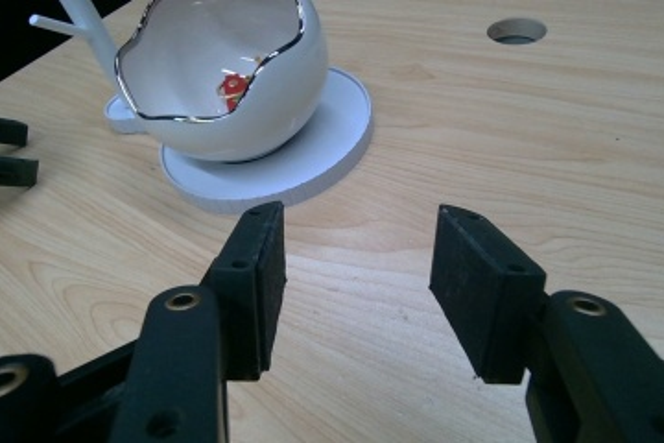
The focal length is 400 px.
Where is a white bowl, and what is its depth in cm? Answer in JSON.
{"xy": [224, 59], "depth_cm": 32.0}
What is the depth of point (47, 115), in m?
0.417
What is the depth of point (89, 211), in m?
0.305
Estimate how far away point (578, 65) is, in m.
0.312
